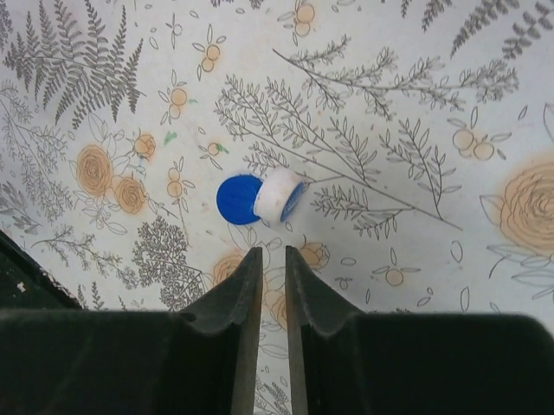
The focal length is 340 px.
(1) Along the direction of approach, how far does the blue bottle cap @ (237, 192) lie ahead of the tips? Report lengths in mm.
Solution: 55 mm
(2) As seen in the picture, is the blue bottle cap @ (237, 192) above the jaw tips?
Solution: yes
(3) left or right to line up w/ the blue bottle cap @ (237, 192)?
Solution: left
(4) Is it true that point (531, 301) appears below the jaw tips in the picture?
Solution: yes
